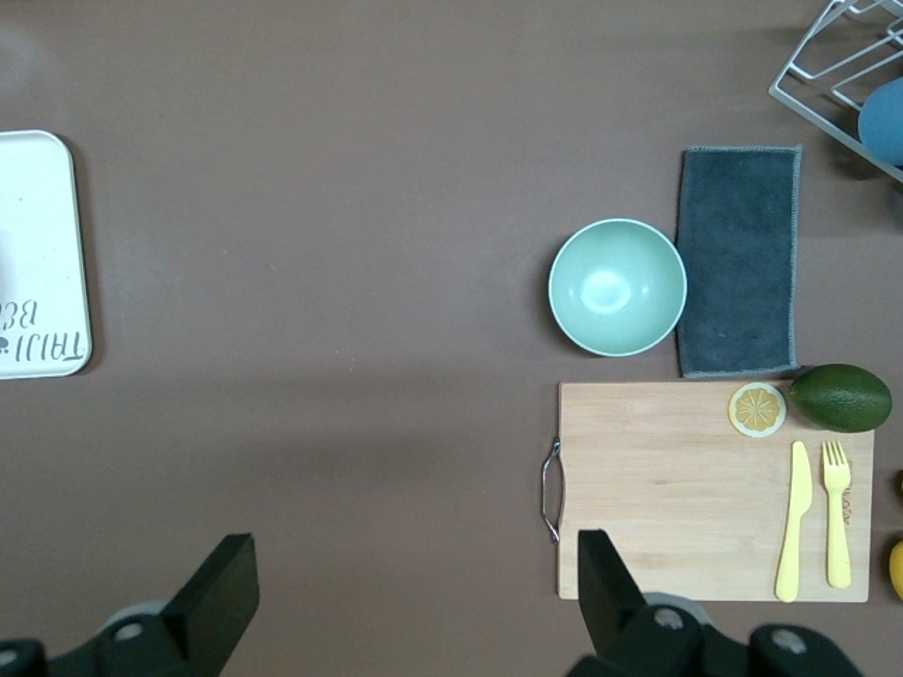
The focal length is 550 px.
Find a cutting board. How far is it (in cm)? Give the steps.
Location: (687, 494)
Edges: (564, 489), (871, 492)
Size in the image = sqrt((871 - 564)^2 + (492 - 489)^2) = 307 px
Actual size ≈ 32.6 cm
Depth = focal length * actual size / size in the image = 550 * 32.6 / 307 = 58.4 cm
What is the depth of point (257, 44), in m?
0.578
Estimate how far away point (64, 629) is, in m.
0.620
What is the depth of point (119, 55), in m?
0.584
